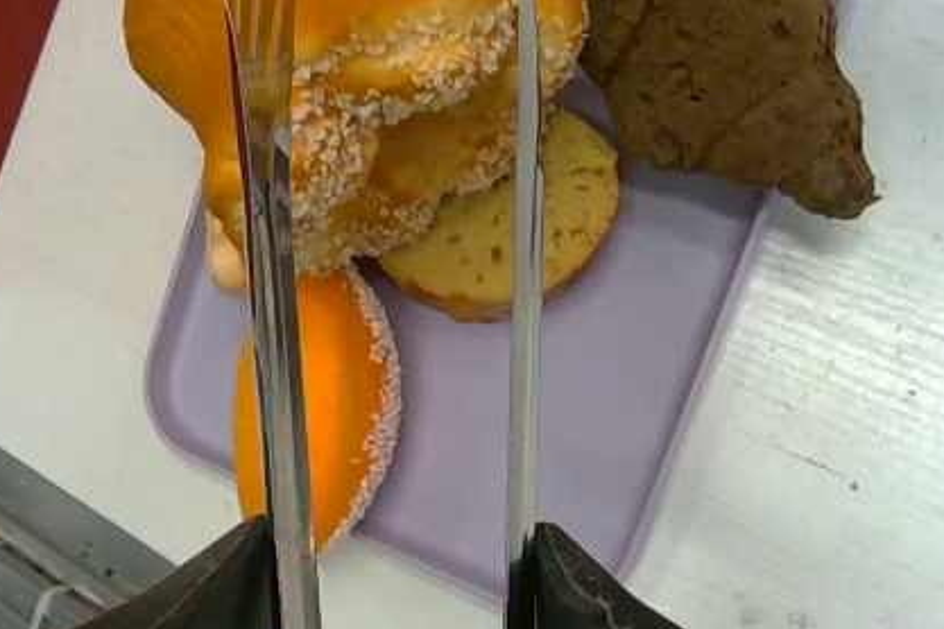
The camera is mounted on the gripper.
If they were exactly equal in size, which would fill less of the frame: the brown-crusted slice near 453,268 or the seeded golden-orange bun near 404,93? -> the brown-crusted slice
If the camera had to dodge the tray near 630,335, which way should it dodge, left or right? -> left
